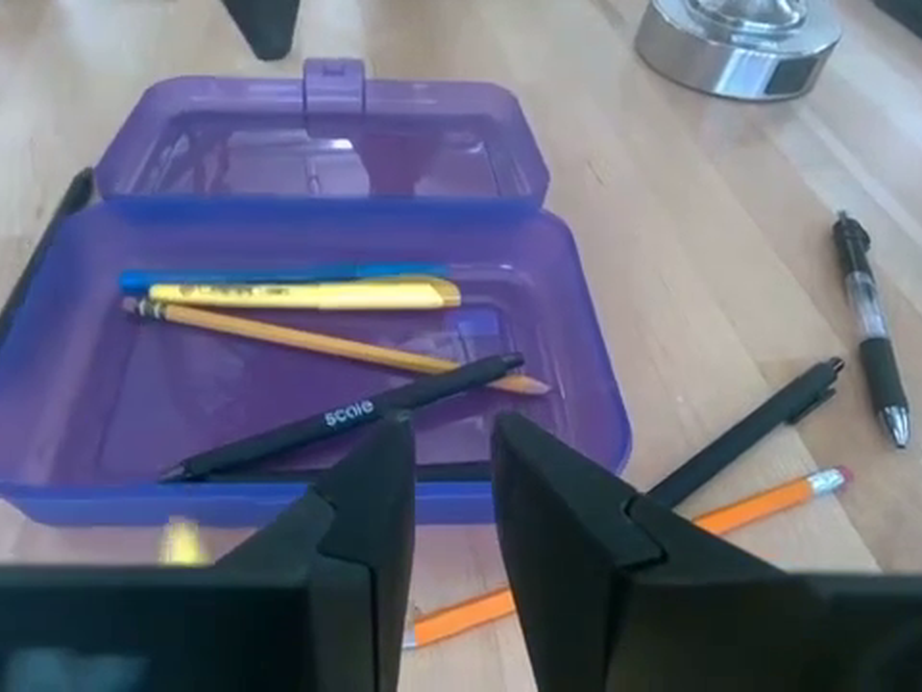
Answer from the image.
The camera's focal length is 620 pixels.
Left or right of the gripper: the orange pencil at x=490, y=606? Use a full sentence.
To bring the tool in line with the orange pencil at x=490, y=606, nudge it right.
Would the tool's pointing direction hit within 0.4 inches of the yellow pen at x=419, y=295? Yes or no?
No
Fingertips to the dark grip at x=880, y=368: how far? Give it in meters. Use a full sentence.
The distance from the fingertips to the dark grip at x=880, y=368 is 0.247 meters.
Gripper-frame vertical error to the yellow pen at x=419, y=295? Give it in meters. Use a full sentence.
For the arm to point straight at the yellow pen at x=419, y=295, its up/down shift in gripper coordinates is 0.022 meters down.
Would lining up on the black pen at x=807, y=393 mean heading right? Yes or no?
Yes
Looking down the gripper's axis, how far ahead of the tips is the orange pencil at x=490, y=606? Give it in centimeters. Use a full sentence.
Along where the gripper points, the separation between its tips and the orange pencil at x=490, y=606 is 6.1 centimeters.
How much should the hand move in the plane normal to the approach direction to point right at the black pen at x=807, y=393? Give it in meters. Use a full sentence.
The sideways and vertical offset from the gripper's axis to the black pen at x=807, y=393 is 0.157 meters right and 0.053 meters down.
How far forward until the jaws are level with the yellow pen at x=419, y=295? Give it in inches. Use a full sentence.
In the gripper's forward direction, the gap from the tips to the yellow pen at x=419, y=295 measures 6.7 inches.
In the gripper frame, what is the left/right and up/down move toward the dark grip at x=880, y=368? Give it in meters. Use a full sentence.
In the gripper frame, pointing the fingers straight at the dark grip at x=880, y=368 calls for a shift of 0.194 meters right and 0.046 meters down.
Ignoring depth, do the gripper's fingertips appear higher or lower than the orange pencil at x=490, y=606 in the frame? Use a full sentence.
In the frame, the gripper's fingertips appear higher than the orange pencil at x=490, y=606.
